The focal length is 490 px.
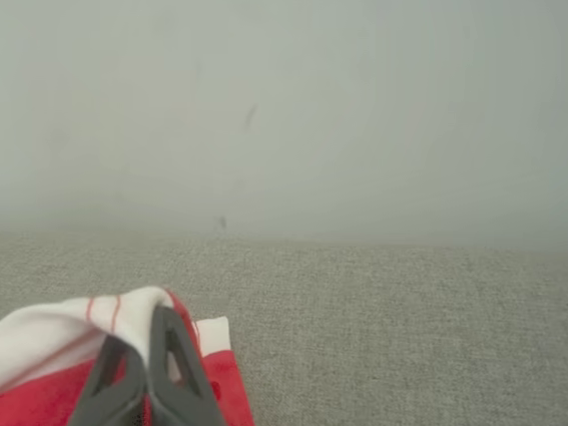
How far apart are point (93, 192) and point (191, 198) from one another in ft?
0.277

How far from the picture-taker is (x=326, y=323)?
0.189m

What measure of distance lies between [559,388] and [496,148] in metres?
0.198

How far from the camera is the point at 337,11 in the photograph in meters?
0.304

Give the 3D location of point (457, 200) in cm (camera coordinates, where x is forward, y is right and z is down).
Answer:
(36.8, 11.2, -0.7)

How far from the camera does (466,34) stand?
30.9 centimetres

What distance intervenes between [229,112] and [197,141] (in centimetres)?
3.2

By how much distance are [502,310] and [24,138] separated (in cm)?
34.0

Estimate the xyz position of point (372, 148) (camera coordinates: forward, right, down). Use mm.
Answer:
(351, 54, -41)

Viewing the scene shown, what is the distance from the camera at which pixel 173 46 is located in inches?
12.52

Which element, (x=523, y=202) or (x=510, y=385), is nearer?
(x=510, y=385)

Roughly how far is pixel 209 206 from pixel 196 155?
44mm

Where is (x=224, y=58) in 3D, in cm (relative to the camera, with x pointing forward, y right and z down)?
(32.2, -3.9, -9.7)

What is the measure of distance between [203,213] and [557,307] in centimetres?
24.6

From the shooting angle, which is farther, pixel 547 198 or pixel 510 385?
pixel 547 198

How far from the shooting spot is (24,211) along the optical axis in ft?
1.333

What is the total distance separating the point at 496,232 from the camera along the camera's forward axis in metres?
0.379

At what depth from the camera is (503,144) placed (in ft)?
1.127

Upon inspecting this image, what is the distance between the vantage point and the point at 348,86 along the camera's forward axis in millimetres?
328

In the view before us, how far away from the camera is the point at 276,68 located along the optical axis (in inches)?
12.76

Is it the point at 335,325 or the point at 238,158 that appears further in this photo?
the point at 238,158
